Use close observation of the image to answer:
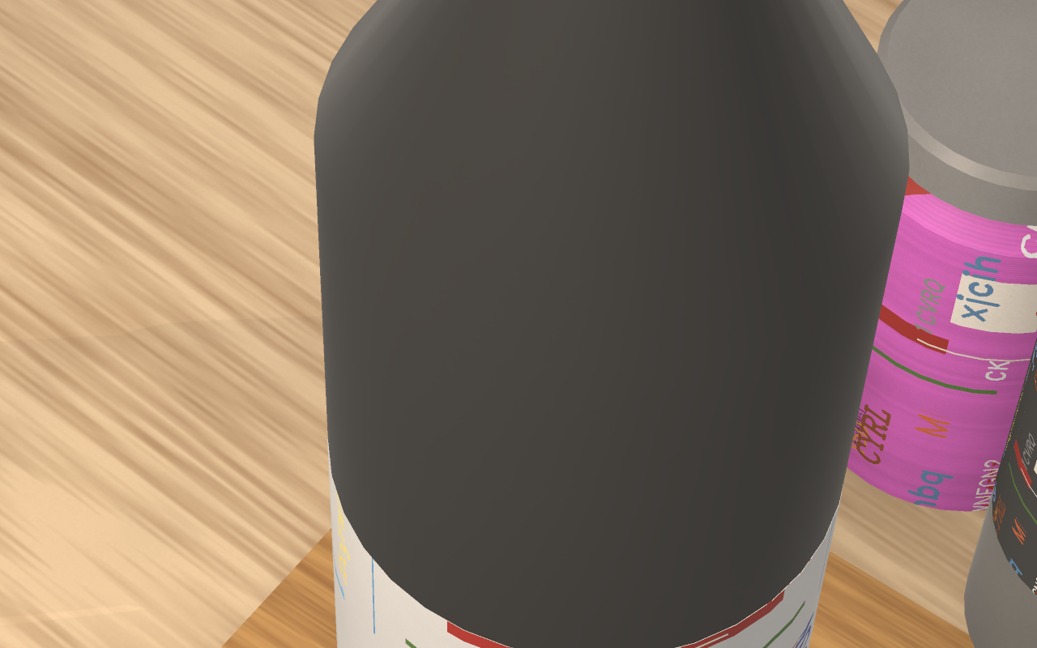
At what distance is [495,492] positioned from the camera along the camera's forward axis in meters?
0.417

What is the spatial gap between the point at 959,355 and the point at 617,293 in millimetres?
236

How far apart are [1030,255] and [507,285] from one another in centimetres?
21.8

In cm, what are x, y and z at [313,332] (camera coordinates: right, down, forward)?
(-5.0, 0.2, 68.4)

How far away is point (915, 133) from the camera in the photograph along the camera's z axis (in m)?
0.570

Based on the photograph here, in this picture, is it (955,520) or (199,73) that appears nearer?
(955,520)

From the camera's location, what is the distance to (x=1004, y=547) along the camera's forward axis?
0.599 metres

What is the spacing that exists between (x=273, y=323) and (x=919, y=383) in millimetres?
164

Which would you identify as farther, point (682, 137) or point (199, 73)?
point (199, 73)

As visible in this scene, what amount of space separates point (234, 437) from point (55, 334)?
5.4 centimetres

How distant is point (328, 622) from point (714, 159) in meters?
0.279

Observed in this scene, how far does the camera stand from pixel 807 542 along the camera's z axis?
45.3 cm

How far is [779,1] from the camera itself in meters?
0.376

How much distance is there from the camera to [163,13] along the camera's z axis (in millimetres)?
746

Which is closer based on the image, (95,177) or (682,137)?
(682,137)

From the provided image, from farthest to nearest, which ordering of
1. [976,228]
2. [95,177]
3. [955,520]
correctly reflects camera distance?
[95,177] → [955,520] → [976,228]

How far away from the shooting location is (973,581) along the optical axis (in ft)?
2.060

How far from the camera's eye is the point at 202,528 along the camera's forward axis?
0.649m

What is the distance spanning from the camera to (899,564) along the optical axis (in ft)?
2.125

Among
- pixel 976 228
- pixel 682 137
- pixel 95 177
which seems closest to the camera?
pixel 682 137

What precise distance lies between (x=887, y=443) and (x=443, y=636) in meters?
0.207

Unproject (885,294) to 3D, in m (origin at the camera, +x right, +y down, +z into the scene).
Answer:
(0.079, -0.006, 0.603)

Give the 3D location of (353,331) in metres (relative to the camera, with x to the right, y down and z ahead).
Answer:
(-0.024, 0.001, 0.416)
